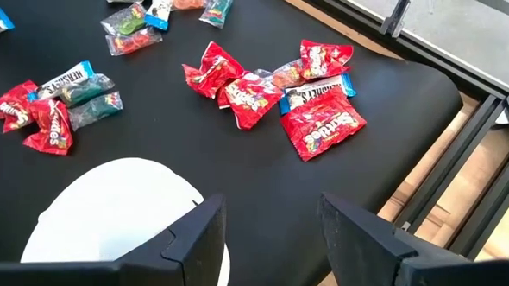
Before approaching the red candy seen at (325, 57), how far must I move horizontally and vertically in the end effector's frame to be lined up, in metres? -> 0.087 metres right, then 0.047 metres up
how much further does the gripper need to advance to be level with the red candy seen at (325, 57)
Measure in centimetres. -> 28.5 centimetres
